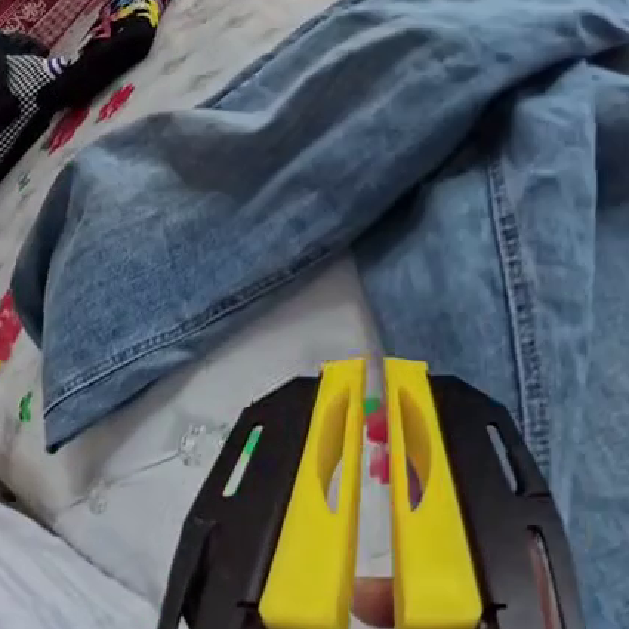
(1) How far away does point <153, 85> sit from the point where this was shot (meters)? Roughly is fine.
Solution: 0.63 m
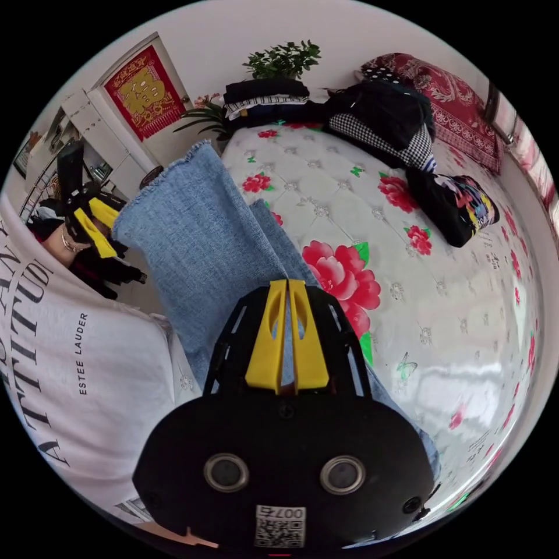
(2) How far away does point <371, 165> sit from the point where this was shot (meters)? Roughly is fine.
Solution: 0.42 m
